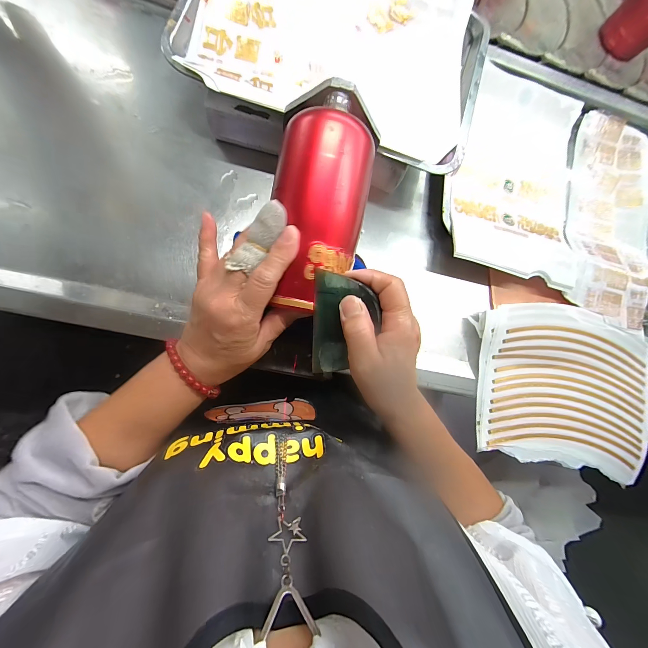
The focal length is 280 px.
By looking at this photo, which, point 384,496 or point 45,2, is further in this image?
point 45,2

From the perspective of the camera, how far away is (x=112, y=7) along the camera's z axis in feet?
1.137

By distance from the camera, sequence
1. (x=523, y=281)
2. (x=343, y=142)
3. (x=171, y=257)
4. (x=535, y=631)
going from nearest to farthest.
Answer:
(x=535, y=631)
(x=343, y=142)
(x=171, y=257)
(x=523, y=281)

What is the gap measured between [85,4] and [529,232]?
0.651 meters

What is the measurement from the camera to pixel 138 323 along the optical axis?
29.9 centimetres

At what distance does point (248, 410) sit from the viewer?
0.329m

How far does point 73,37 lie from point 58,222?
250 millimetres

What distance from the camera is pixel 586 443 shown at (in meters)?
0.357

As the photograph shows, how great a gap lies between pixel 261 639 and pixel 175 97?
0.508 metres

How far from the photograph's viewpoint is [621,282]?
0.402 meters

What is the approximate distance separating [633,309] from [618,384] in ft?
0.380

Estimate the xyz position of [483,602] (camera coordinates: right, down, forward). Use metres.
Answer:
(0.088, 0.154, 0.153)

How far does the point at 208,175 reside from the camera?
1.116ft

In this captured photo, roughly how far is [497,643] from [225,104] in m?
0.478

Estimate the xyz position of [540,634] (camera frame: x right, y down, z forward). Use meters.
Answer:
(0.115, 0.166, 0.147)

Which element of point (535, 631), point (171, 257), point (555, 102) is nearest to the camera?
point (535, 631)

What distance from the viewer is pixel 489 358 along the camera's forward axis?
358 millimetres

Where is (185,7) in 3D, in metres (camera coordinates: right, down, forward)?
(-0.148, -0.339, 0.295)

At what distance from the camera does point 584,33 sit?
1.496 ft

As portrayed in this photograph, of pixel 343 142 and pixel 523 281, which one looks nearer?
pixel 343 142

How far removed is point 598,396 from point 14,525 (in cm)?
61.1

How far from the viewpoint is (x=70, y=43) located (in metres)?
0.338

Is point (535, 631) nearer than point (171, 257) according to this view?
Yes
